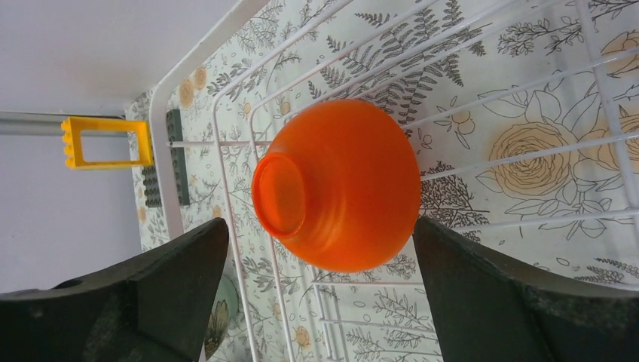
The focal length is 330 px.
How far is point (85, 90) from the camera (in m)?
0.454
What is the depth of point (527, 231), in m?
0.172
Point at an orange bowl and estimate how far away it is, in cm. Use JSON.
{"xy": [336, 177], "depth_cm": 16.1}
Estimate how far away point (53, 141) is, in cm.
54.3
